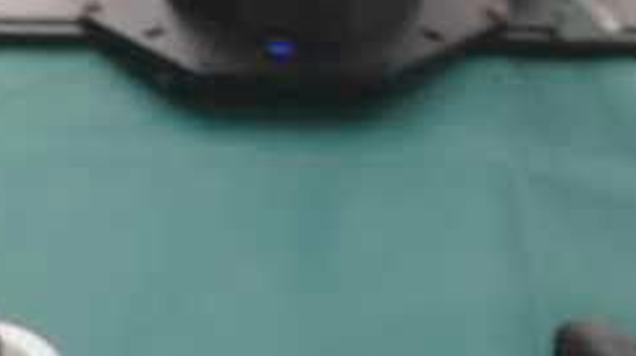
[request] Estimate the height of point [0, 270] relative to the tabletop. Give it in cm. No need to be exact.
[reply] 0
